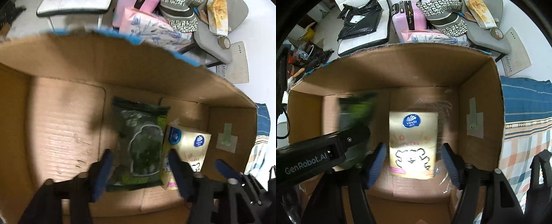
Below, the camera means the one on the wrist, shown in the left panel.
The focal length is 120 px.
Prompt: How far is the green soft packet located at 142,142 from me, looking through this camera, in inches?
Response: 5.1

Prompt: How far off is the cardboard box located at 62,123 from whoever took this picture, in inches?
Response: 5.4

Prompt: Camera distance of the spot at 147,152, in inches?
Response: 5.1

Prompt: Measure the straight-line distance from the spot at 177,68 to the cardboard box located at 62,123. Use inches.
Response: 5.7

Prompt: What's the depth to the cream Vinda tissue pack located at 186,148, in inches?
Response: 5.6

